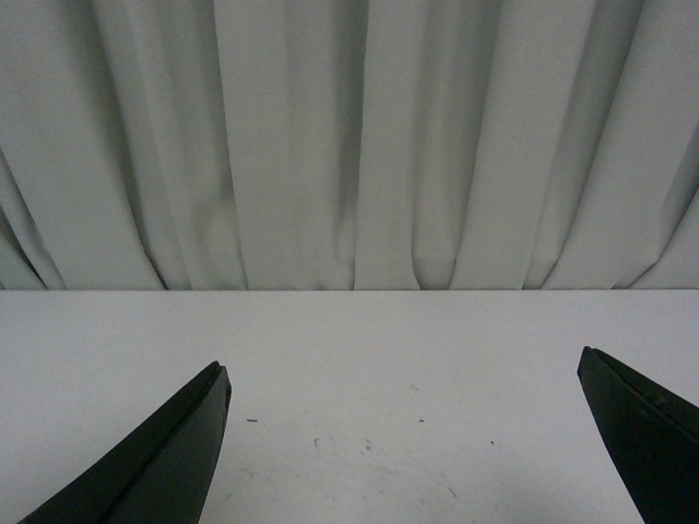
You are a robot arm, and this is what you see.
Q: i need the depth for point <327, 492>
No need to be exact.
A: Around 35 centimeters.
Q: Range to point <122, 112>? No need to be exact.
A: Roughly 47 centimeters from the viewpoint.
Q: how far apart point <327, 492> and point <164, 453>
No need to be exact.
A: roughly 31 centimeters
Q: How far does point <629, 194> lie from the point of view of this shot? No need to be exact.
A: Approximately 47 centimeters.
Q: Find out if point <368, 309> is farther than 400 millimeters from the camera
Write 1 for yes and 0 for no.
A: 1
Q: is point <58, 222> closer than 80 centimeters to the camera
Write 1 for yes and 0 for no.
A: 1
